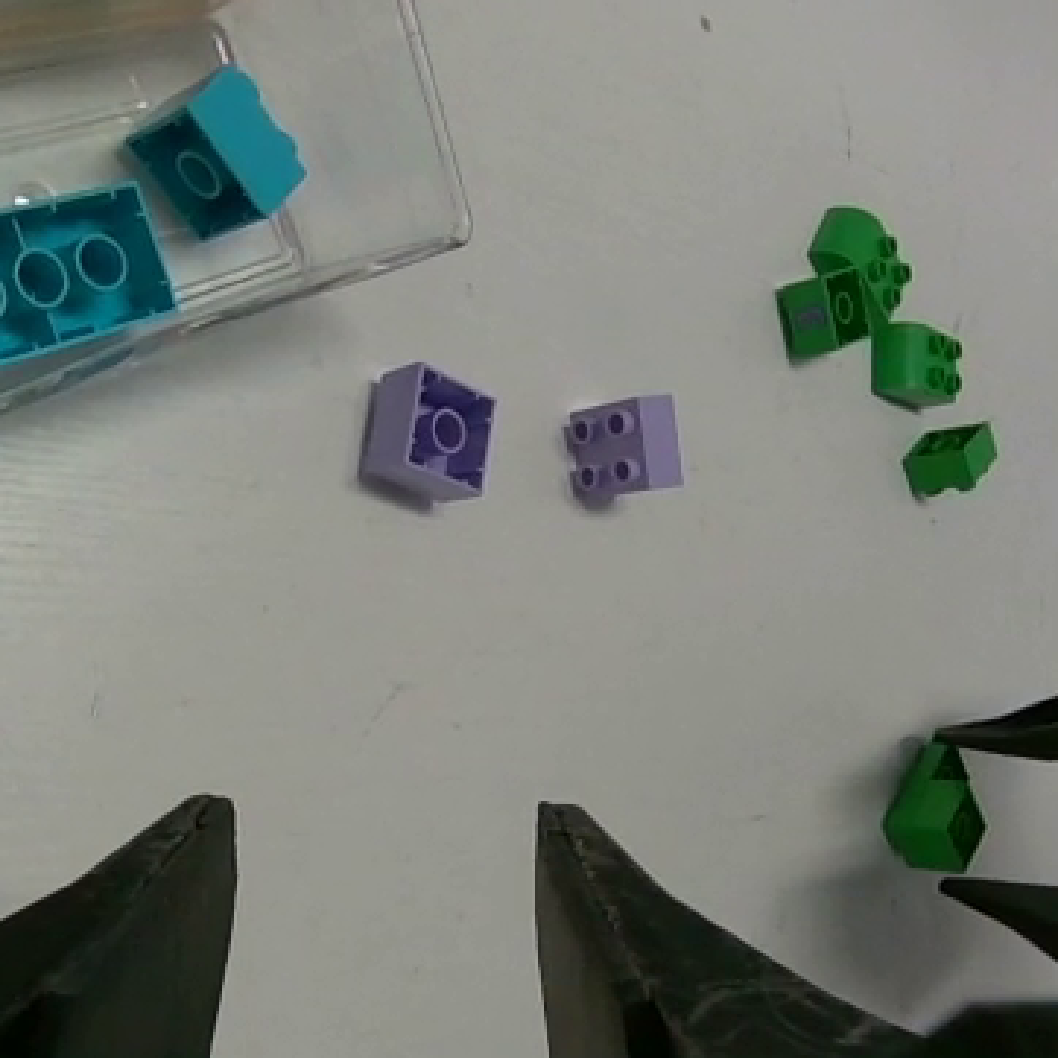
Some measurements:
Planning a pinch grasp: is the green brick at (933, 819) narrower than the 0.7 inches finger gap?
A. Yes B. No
B
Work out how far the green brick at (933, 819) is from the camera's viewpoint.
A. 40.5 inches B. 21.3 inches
B
